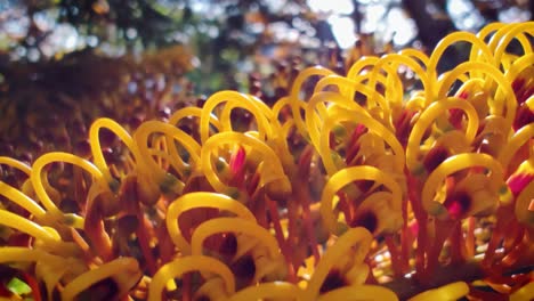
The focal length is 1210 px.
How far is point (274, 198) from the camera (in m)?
0.134
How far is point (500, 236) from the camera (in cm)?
13.2
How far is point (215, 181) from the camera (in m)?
0.132
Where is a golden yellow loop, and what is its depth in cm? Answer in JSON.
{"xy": [200, 203], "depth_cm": 12.5}
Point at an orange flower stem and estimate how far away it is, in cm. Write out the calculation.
Location: (281, 238)
Edge pixels: (267, 196), (294, 282)
Size in pixels = sqrt((294 - 267)^2 + (282 - 196)^2) = 90 px
Real size ≈ 1.0 cm
Depth = focal length * real size / size in pixels = 1210 * 1.0 / 90 = 13.4 cm
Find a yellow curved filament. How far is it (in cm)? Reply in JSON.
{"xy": [232, 228], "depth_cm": 12.3}
